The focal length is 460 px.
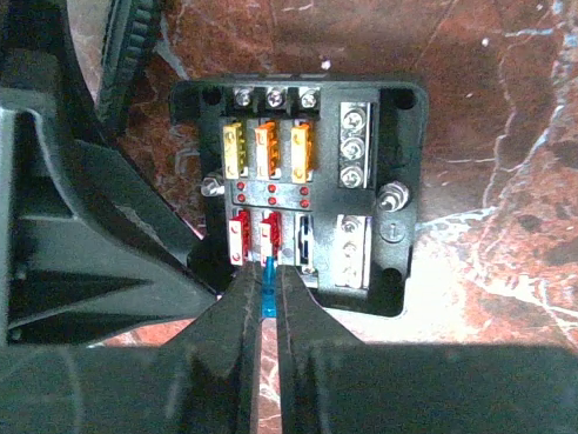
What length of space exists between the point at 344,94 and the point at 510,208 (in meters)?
0.080

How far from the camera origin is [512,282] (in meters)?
0.185

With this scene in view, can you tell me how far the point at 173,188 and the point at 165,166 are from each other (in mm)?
11

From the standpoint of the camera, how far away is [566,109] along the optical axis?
0.516 ft

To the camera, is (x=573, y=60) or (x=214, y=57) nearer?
(x=573, y=60)

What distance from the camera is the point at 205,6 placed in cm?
17.8

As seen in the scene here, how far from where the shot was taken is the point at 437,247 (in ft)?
0.618

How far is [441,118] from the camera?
6.67 inches

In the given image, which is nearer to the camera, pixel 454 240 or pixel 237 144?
pixel 237 144

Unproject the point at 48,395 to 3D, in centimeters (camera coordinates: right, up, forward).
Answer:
(-1.7, -1.3, 3.2)

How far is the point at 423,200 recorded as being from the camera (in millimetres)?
183

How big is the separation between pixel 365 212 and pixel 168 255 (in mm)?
70

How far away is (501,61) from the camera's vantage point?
0.516 feet

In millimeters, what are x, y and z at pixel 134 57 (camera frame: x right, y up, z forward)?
(-61, 63, 180)

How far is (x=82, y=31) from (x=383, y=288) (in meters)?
0.166

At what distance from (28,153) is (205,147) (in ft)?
0.242

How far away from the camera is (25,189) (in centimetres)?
11.4

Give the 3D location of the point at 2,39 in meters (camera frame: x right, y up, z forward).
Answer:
(-0.065, 0.041, 0.102)

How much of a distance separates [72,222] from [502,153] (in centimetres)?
14.5

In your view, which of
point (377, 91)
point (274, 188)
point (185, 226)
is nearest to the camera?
point (377, 91)

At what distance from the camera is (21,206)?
113 mm

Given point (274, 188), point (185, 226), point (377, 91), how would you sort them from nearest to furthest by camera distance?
point (377, 91), point (274, 188), point (185, 226)

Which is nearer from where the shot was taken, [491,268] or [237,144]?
[237,144]
